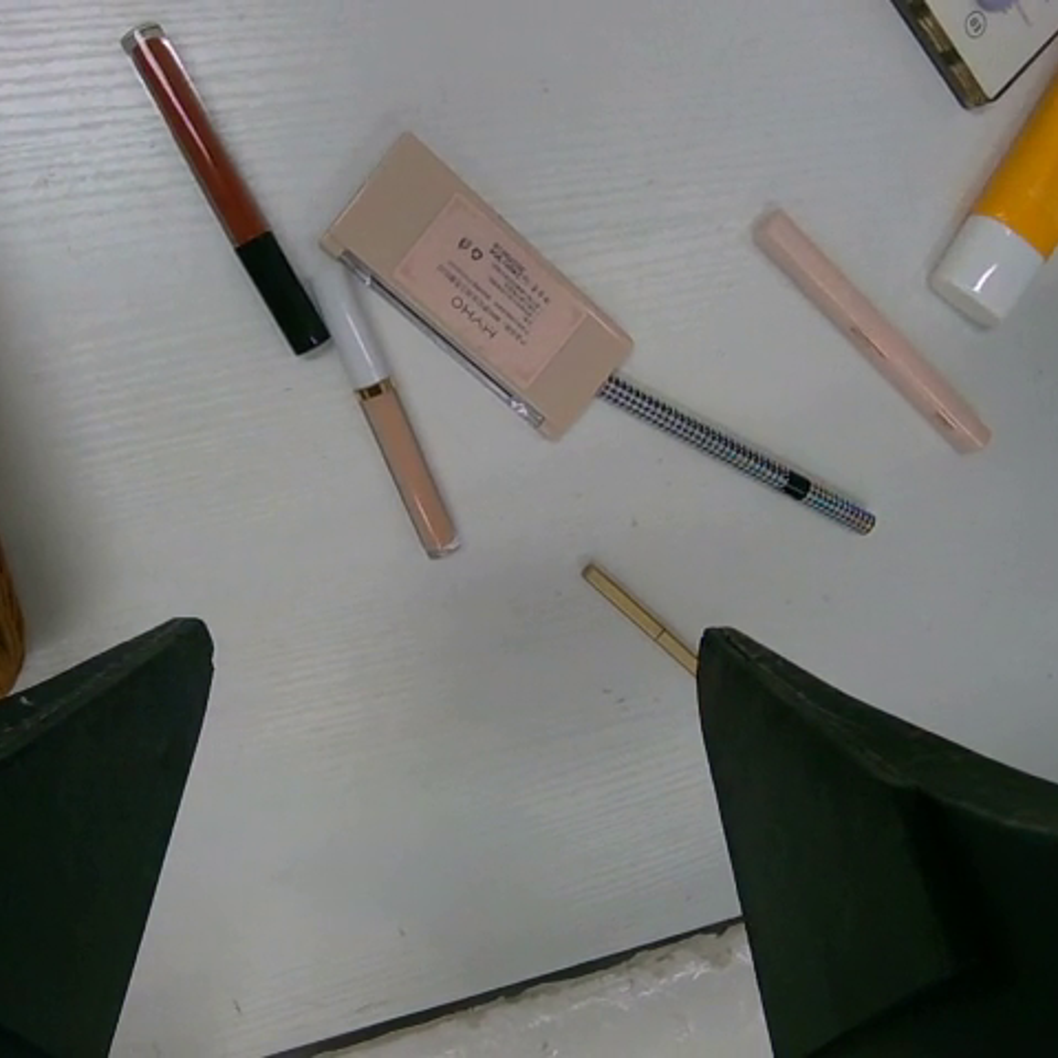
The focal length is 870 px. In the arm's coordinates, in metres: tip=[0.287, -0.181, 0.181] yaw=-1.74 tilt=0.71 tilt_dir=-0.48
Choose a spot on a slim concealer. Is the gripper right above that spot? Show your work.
Slim concealer: pixel (397, 430)
Where the gripper would land: (353, 495)
Offset right in the picture ≈ 0.014 m
Offset up in the picture ≈ 0.023 m
Picture right, in the arm's axes = (cos(yaw), sin(yaw)) = (cos(-1.74), sin(-1.74)) = (-0.168, -0.986)
Picture up, in the arm's axes = (-sin(yaw), cos(yaw)) = (0.986, -0.168)
Move = offset right · picture right + offset up · picture up = 0.014 · (-0.168, -0.986) + 0.023 · (0.986, -0.168) = (0.020, -0.018) m
Target = tip + move = (0.287, -0.181) + (0.020, -0.018) = (0.307, -0.199) m
Distance to move = √(0.020² + (-0.018)²) = 0.027 m
Lined up (within 0.02 m)? 0.027 ≥ 0.02, so no
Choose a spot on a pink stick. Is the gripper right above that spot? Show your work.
Pink stick: pixel (871, 327)
Where the gripper would land: (353, 495)
Offset right in the picture ≈ 0.192 m
Offset up in the picture ≈ 0.058 m
Picture right, in the arm's axes = (cos(yaw), sin(yaw)) = (cos(-1.74), sin(-1.74)) = (-0.168, -0.986)
Picture up, in the arm's axes = (-sin(yaw), cos(yaw)) = (0.986, -0.168)
Move = offset right · picture right + offset up · picture up = 0.192 · (-0.168, -0.986) + 0.058 · (0.986, -0.168) = (0.025, -0.199) m
Target = tip + move = (0.287, -0.181) + (0.025, -0.199) = (0.312, -0.380) m
Distance to move = √(0.025² + (-0.199)²) = 0.201 m
Lined up (within 0.02 m)? 0.201 ≥ 0.02, so no
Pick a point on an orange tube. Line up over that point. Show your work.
Orange tube: pixel (1050, 155)
Where the gripper would land: (353, 495)
Offset right in the picture ≈ 0.249 m
Offset up in the picture ≈ 0.119 m
Picture right, in the arm's axes = (cos(yaw), sin(yaw)) = (cos(-1.74), sin(-1.74)) = (-0.168, -0.986)
Picture up, in the arm's axes = (-sin(yaw), cos(yaw)) = (0.986, -0.168)
Move = offset right · picture right + offset up · picture up = 0.249 · (-0.168, -0.986) + 0.119 · (0.986, -0.168) = (0.076, -0.266) m
Target = tip + move = (0.287, -0.181) + (0.076, -0.266) = (0.363, -0.447) m
Distance to move = √(0.076² + (-0.266)²) = 0.277 m
Already lined up (within 0.02 m)? 0.277 ≥ 0.02, so no
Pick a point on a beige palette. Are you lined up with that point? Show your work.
Beige palette: pixel (479, 283)
Where the gripper would land: (353, 495)
Offset right in the picture ≈ 0.042 m
Offset up in the picture ≈ 0.071 m
Picture right, in the arm's axes = (cos(yaw), sin(yaw)) = (cos(-1.74), sin(-1.74)) = (-0.168, -0.986)
Picture up, in the arm's axes = (-sin(yaw), cos(yaw)) = (0.986, -0.168)
Move = offset right · picture right + offset up · picture up = 0.042 · (-0.168, -0.986) + 0.071 · (0.986, -0.168) = (0.063, -0.053) m
Target = tip + move = (0.287, -0.181) + (0.063, -0.053) = (0.350, -0.234) m
Distance to move = √(0.063² + (-0.053)²) = 0.082 m
Lined up (within 0.02 m)? 0.082 ≥ 0.02, so no
